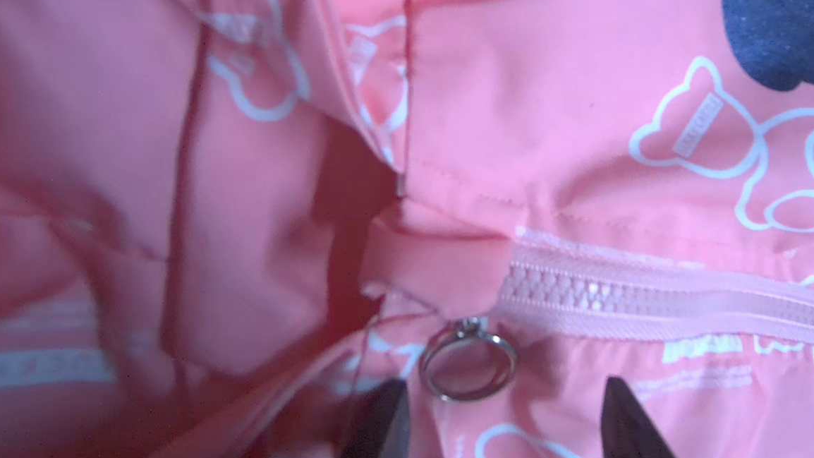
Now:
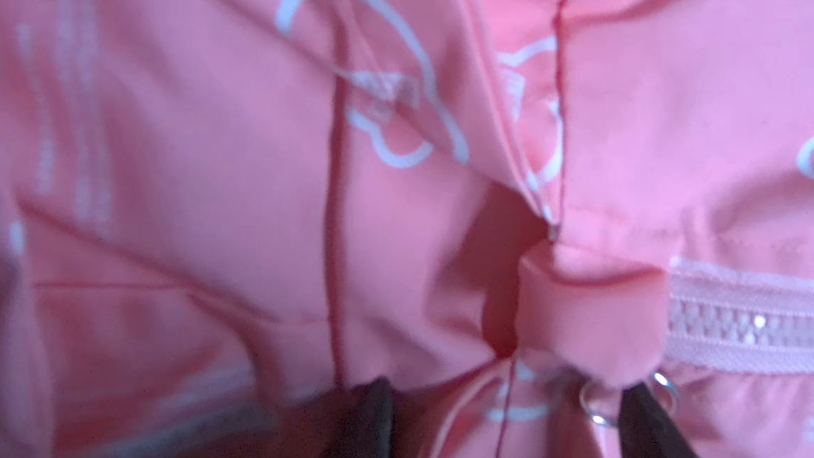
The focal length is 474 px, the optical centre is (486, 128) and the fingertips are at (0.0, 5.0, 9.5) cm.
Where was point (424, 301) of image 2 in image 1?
[264, 253]
